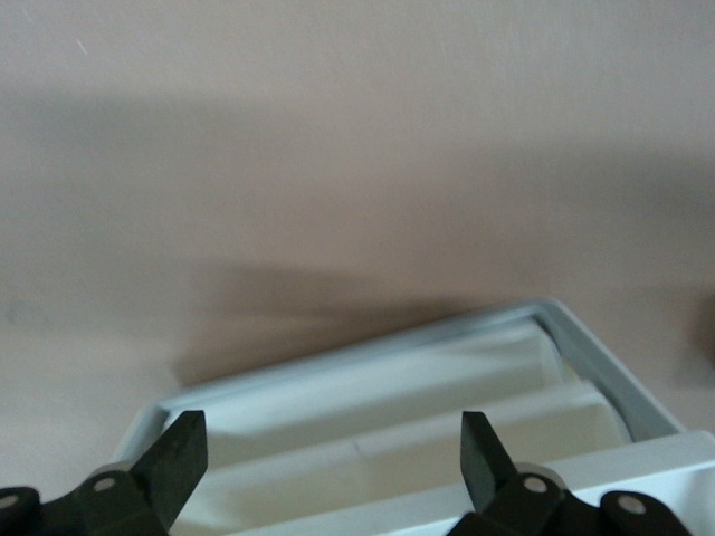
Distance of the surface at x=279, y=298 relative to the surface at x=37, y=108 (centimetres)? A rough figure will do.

16 centimetres.

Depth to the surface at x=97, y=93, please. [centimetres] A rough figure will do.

22 centimetres.

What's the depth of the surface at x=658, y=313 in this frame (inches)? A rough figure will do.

11 inches.

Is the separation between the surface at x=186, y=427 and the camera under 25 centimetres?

Yes.

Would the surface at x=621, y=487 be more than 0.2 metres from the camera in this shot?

No.

